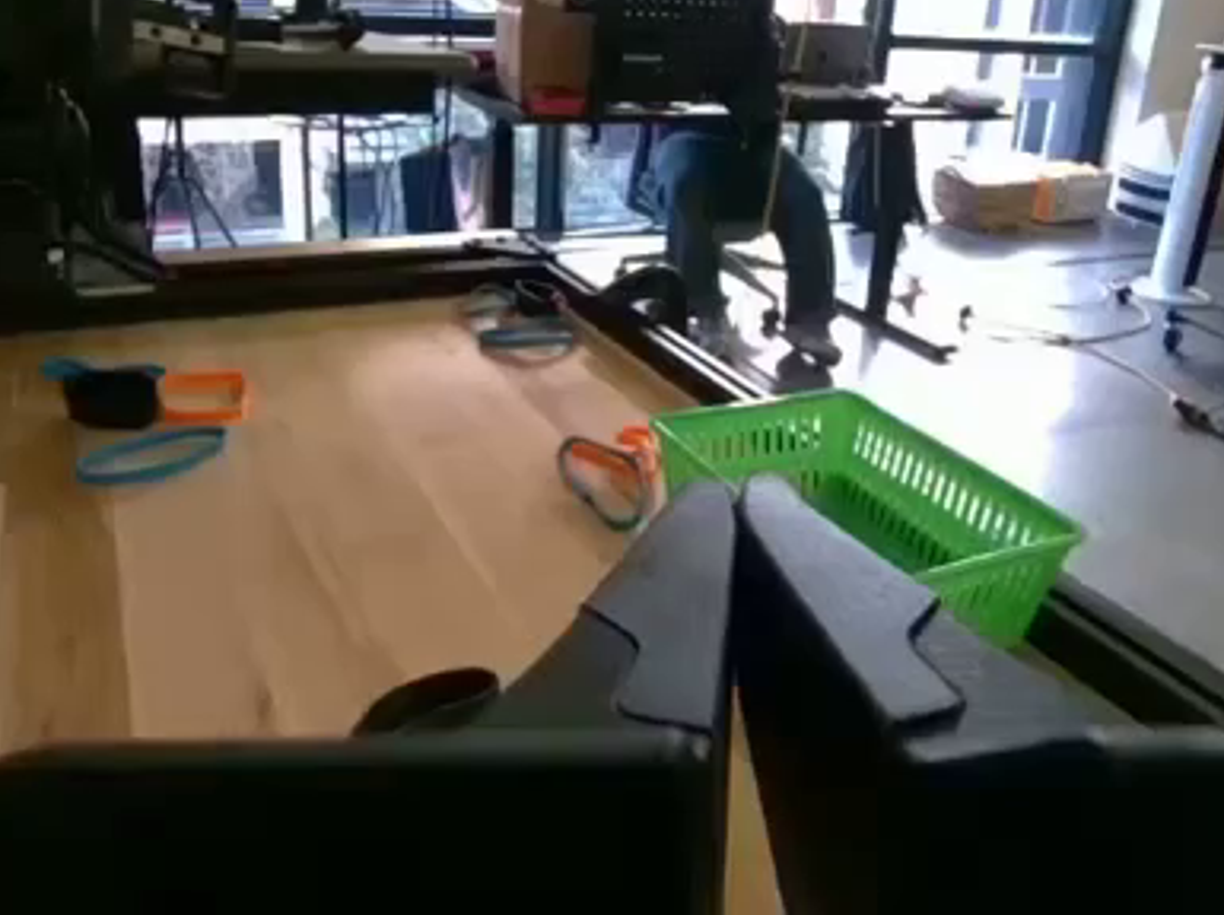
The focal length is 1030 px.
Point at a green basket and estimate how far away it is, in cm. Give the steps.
Location: (958, 528)
Endpoints: (689, 410), (1053, 577)
Size in pixels = √((1053 - 689)² + (577 - 410)²) = 400 px
Real size ≈ 16.5 cm
Depth = focal length · real size / size in pixels = 1030 · 16.5 / 400 = 42.5 cm
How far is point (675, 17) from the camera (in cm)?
246.6
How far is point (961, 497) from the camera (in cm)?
43.5
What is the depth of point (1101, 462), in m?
2.609
